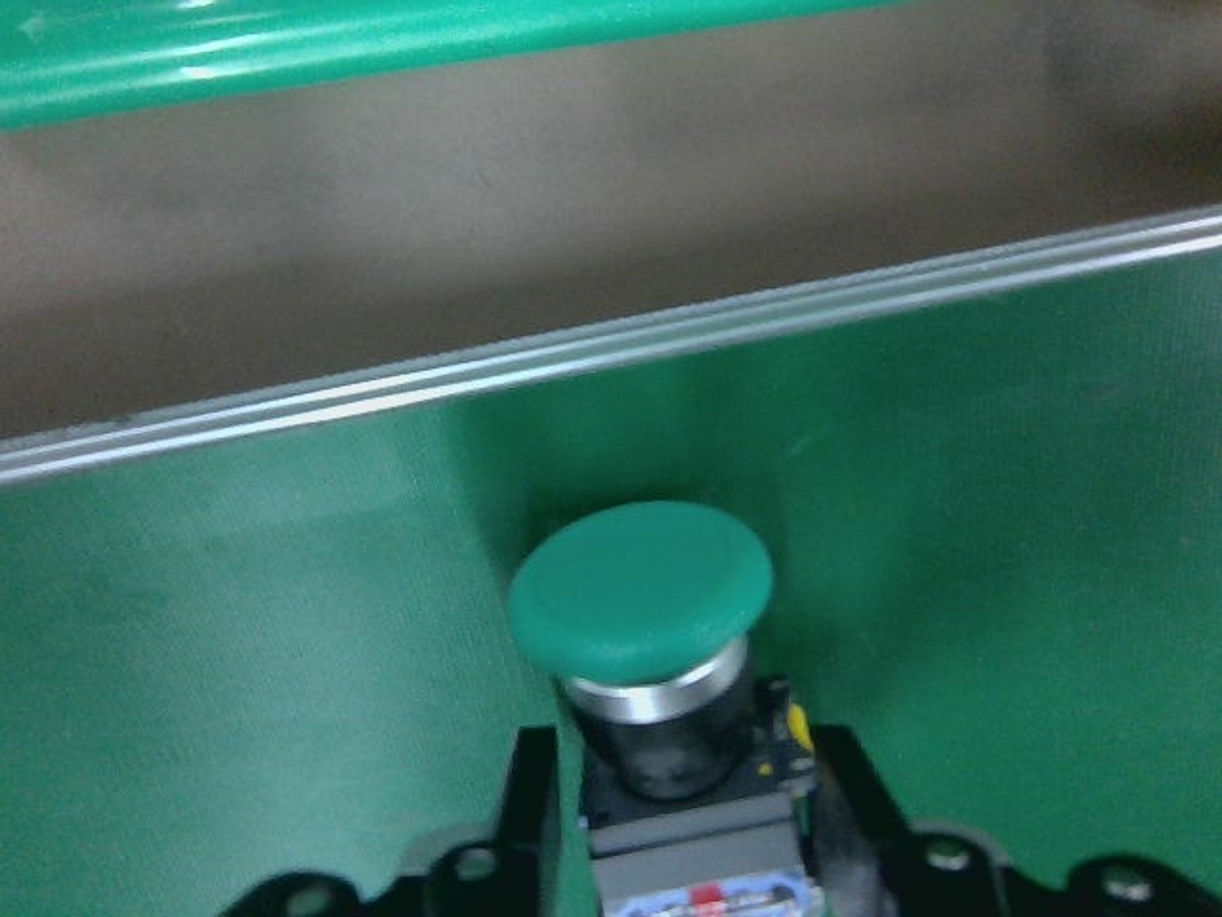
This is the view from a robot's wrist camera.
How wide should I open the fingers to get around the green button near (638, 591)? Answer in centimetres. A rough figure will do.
Around 4 centimetres across.
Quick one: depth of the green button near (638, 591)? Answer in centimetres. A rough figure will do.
About 13 centimetres.
